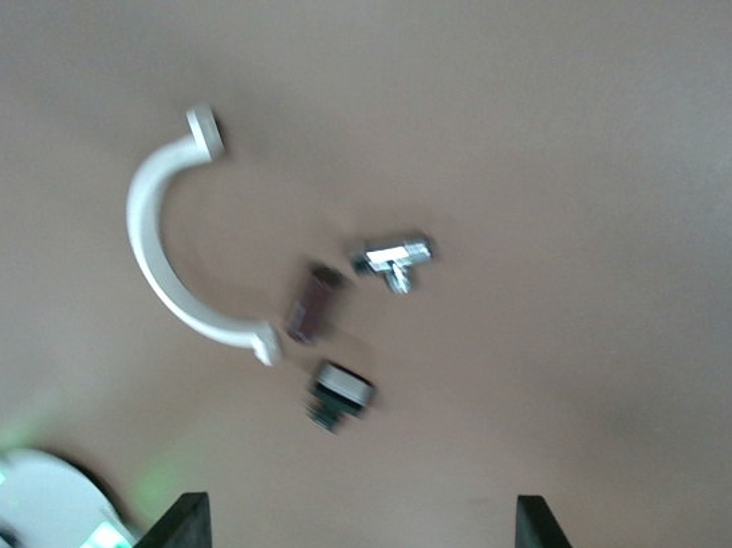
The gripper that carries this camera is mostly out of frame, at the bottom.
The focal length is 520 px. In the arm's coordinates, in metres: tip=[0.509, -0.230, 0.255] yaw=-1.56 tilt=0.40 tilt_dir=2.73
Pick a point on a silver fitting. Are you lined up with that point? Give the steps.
Silver fitting: at (392, 256)
Where the gripper would land: (438, 261)
Offset right in the image ≈ -0.033 m
Offset up in the image ≈ 0.008 m
Image right, in the arm's axes = (cos(yaw), sin(yaw)) = (cos(-1.56), sin(-1.56)) = (0.011, -1.000)
Image up, in the arm's axes = (-sin(yaw), cos(yaw)) = (1.000, 0.011)
Move = offset right * image right + offset up * image up = -0.033 * (0.011, -1.000) + 0.008 * (1.000, 0.011) = (0.008, 0.033) m
Goal = tip + move = (0.509, -0.230) + (0.008, 0.033) = (0.517, -0.197) m
Distance to move = sqrt(0.008^2 + 0.033^2) = 0.034 m
Lined up (within 0.02 m)? 0.034 >= 0.02, so no
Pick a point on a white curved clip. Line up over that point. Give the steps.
White curved clip: at (149, 245)
Where the gripper would land: (438, 261)
Offset right in the image ≈ -0.233 m
Offset up in the image ≈ 0.007 m
Image right, in the arm's axes = (cos(yaw), sin(yaw)) = (cos(-1.56), sin(-1.56)) = (0.011, -1.000)
Image up, in the arm's axes = (-sin(yaw), cos(yaw)) = (1.000, 0.011)
Move = offset right * image right + offset up * image up = -0.233 * (0.011, -1.000) + 0.007 * (1.000, 0.011) = (0.004, 0.233) m
Goal = tip + move = (0.509, -0.230) + (0.004, 0.233) = (0.513, 0.003) m
Distance to move = sqrt(0.004^2 + 0.233^2) = 0.233 m
Already lined up (within 0.02 m)? 0.233 >= 0.02, so no
